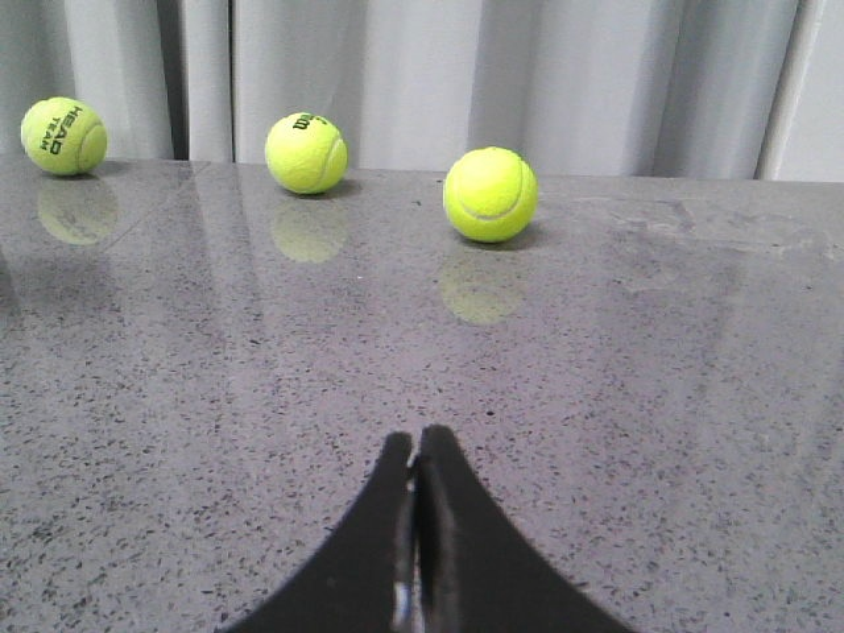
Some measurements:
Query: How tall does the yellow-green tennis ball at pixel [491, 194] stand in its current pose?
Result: 2.5 inches.
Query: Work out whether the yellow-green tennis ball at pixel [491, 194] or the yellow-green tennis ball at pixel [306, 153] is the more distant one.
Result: The yellow-green tennis ball at pixel [306, 153].
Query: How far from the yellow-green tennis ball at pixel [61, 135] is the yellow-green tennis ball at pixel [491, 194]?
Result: 14.7 inches.
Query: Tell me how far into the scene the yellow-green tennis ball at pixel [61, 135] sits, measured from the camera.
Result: 21.6 inches.
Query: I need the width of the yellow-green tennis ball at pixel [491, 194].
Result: 2.6 inches.
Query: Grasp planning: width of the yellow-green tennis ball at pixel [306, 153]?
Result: 2.6 inches.
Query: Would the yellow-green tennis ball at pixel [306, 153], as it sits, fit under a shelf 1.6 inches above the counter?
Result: No.
